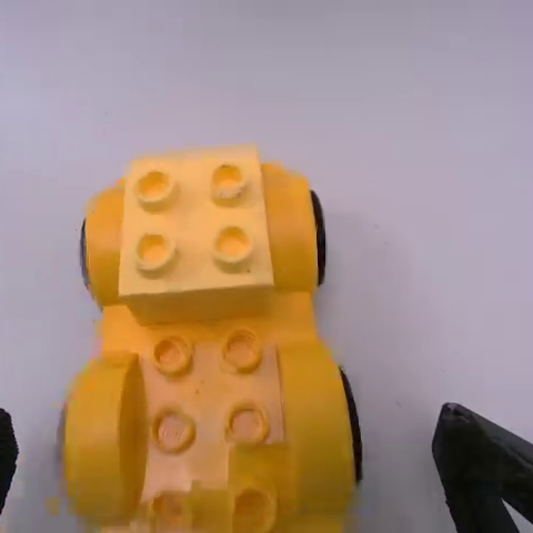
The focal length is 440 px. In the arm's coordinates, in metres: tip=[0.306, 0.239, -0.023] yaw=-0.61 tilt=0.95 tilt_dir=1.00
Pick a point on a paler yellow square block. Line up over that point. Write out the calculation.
Paler yellow square block: pixel (197, 228)
Going straight down, the gripper lands at: (223, 431)
Offset right in the picture ≈ -0.004 m
Offset up in the picture ≈ 0.039 m
Picture right, in the arm's axes = (cos(yaw), sin(yaw)) = (cos(-0.61), sin(-0.61)) = (0.820, -0.573)
Picture up, in the arm's axes = (-sin(yaw), cos(yaw)) = (0.573, 0.820)
Move = offset right · picture right + offset up · picture up = -0.004 · (0.820, -0.573) + 0.039 · (0.573, 0.820) = (0.019, 0.034) m
New position = tip + move = (0.306, 0.239) + (0.019, 0.034) = (0.325, 0.273) m
Length of the move = √(0.019² + 0.034²) = 0.039 m
Lined up to begin with (within 0.02 m)? 0.039 ≥ 0.02, so no
